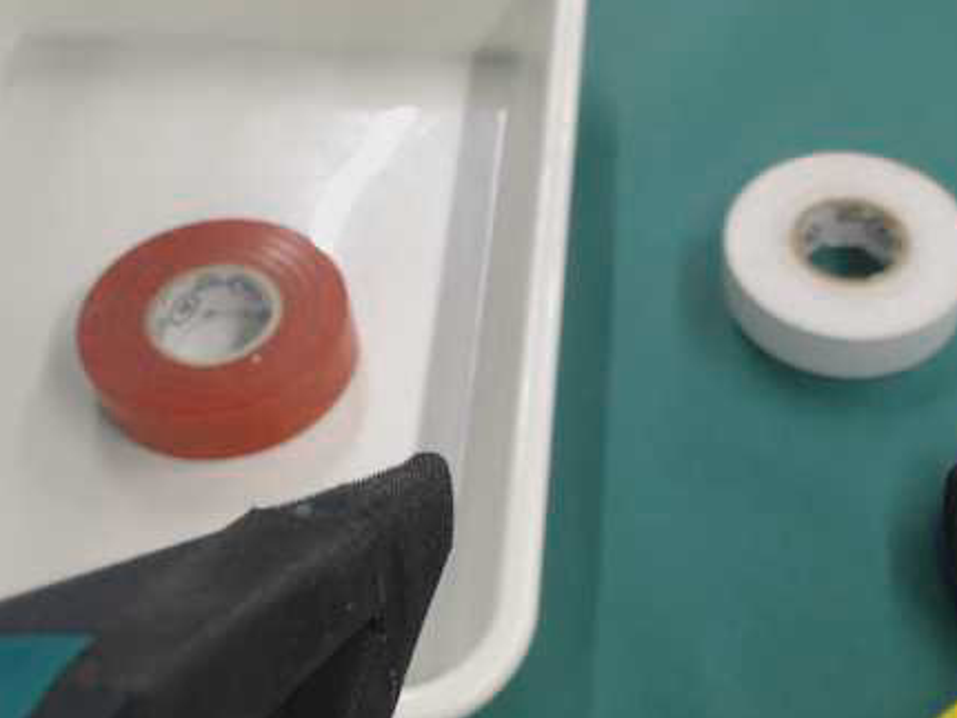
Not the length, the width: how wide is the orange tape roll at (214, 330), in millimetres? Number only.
72
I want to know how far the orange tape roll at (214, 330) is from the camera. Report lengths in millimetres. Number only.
413
